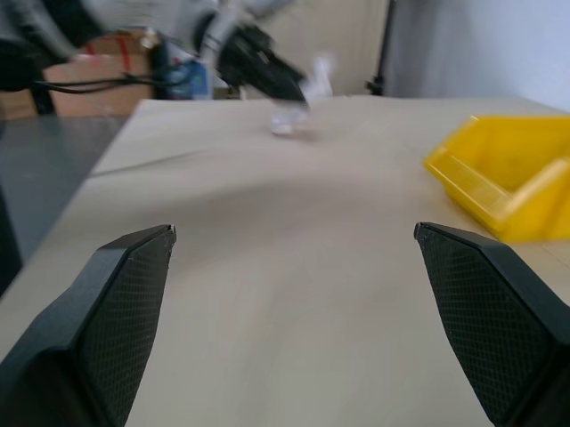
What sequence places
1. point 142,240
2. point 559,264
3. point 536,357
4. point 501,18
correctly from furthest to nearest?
point 501,18 → point 559,264 → point 142,240 → point 536,357

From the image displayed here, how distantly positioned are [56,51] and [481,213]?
1.309 ft

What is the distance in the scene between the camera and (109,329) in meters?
0.064

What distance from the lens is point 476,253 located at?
0.241 ft

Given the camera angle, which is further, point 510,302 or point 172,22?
point 172,22

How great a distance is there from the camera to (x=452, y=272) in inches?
3.28

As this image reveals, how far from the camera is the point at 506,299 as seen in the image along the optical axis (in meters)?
0.065

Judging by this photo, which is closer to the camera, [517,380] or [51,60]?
[517,380]

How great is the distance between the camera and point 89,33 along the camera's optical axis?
317mm

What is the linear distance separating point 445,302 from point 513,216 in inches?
9.32

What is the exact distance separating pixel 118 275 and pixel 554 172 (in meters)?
0.304

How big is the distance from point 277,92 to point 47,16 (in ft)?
0.688

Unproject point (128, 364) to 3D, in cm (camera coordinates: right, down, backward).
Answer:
(-3.1, 3.1, -7.1)

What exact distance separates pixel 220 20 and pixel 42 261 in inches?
10.32

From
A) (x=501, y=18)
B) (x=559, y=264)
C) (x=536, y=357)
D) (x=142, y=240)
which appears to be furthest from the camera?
(x=501, y=18)

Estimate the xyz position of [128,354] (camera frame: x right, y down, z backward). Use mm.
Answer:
(-31, 29, -71)

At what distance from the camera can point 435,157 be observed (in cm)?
35.9

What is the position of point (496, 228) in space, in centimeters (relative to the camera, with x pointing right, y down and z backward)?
(17.7, 1.3, -28.3)

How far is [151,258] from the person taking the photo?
0.276 feet

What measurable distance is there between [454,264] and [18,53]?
373 mm

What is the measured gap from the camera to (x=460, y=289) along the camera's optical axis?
0.080 metres

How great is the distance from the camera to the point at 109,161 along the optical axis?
436 mm

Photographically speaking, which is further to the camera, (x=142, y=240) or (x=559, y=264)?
(x=559, y=264)
